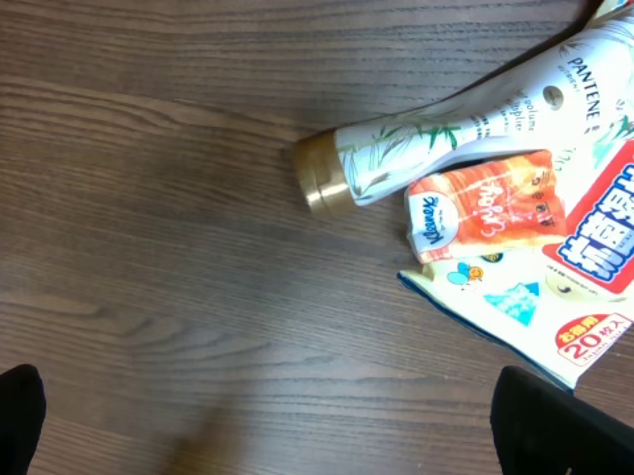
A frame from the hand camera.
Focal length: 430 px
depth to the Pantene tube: 201 mm
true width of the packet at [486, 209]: 48 mm
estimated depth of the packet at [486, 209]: 233 mm
